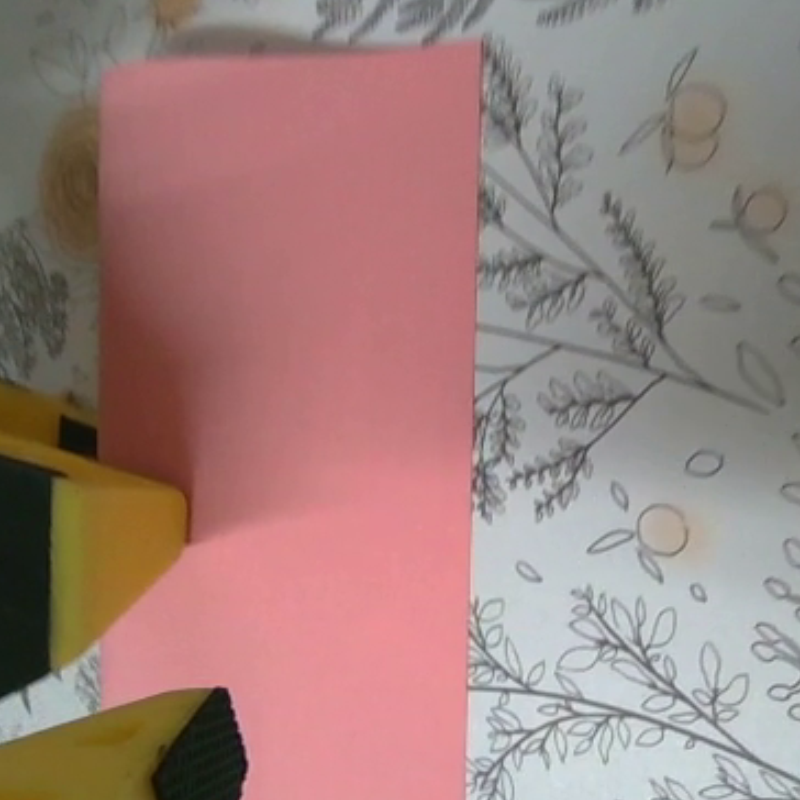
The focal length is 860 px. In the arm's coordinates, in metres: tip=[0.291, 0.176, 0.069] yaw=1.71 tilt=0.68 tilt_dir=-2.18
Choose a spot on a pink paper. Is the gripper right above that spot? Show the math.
Pink paper: at (286, 198)
Spot straight below the gripper: (700, 608)
Offset right in the picture ≈ -0.085 m
Offset up in the picture ≈ 0.079 m
Picture right, in the arm's axes = (cos(yaw), sin(yaw)) = (cos(1.71), sin(1.71)) = (-0.139, 0.990)
Picture up, in the arm's axes = (-sin(yaw), cos(yaw)) = (-0.990, -0.139)
Move = offset right × picture right + offset up × picture up = -0.085 × (-0.139, 0.990) + 0.079 × (-0.990, -0.139) = (-0.066, -0.095) m
New position = tip + move = (0.291, 0.176) + (-0.066, -0.095) = (0.225, 0.081) m
Distance to move = √((-0.066)² + (-0.095)²) = 0.116 m
Lined up (within 0.02 m)? 0.116 ≥ 0.02, so no
